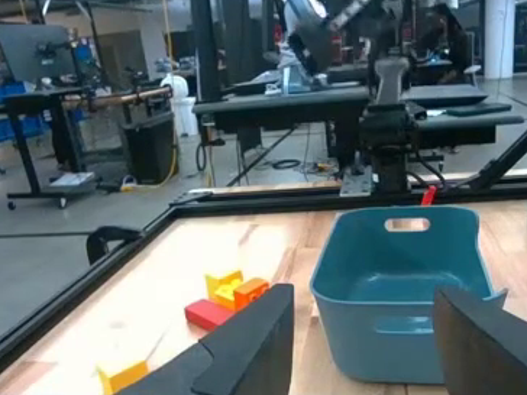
left/right distance from the fingertips to the red block at pixel <207, 316>
left: 12.3 centimeters
Compute the distance along the gripper's forward axis from the finger tips to the red block at pixel <207, 316>.
approx. 30.1 centimeters
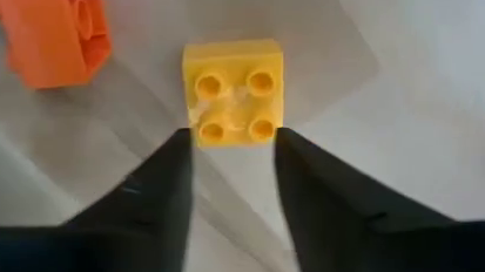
left/right distance from the fingertips to the orange block
left: 5.4 centimeters
Compute the distance along the gripper's forward axis from the finger tips to the orange block.
approx. 0.9 centimeters
